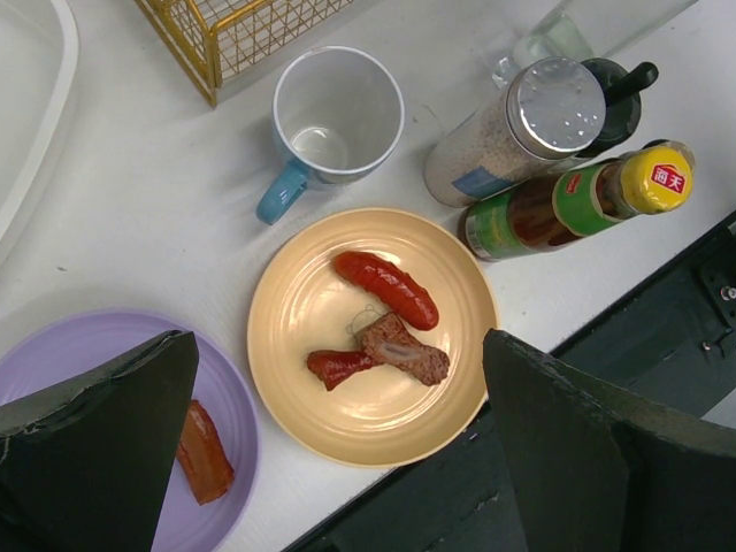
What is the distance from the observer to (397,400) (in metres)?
0.401

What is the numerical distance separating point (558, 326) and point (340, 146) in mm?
246

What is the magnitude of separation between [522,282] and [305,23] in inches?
11.25

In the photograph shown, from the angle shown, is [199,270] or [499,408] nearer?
[499,408]

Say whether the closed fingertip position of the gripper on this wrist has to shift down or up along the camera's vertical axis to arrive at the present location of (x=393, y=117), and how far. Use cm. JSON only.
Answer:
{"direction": "up", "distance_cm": 12.1}

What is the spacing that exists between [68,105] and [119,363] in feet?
0.866

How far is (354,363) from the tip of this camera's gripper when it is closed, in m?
0.236

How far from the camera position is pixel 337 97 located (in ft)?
1.166

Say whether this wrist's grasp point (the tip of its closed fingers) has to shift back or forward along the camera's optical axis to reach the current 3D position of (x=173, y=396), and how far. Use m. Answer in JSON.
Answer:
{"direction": "back", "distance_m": 0.020}

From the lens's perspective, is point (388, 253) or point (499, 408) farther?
point (388, 253)

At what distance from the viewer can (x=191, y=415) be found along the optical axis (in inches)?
13.92

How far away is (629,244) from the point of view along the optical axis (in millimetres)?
472

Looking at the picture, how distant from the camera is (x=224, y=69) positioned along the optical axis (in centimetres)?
36.8

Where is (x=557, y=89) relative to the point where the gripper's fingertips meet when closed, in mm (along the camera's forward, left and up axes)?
(140, -117, 126)

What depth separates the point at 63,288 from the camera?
1.170 ft

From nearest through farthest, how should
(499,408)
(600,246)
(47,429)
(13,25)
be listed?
(47,429) → (499,408) → (13,25) → (600,246)

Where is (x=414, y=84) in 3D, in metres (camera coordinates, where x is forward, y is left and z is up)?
(0.431, -0.039, 0.164)

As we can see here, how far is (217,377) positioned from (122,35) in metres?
0.275

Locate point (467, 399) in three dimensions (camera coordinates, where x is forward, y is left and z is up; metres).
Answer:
(0.405, -0.080, -0.100)

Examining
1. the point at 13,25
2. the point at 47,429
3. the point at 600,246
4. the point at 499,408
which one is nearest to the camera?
the point at 47,429

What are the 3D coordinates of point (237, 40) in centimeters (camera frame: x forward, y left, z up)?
(39.3, 10.4, 18.8)

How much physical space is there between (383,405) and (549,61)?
26.6cm

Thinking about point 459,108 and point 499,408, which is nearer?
point 499,408

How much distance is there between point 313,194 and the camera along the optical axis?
40.5 centimetres

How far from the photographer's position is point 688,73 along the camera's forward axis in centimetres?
49.9

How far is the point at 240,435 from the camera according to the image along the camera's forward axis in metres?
0.368

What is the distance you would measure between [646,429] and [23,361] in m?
0.381
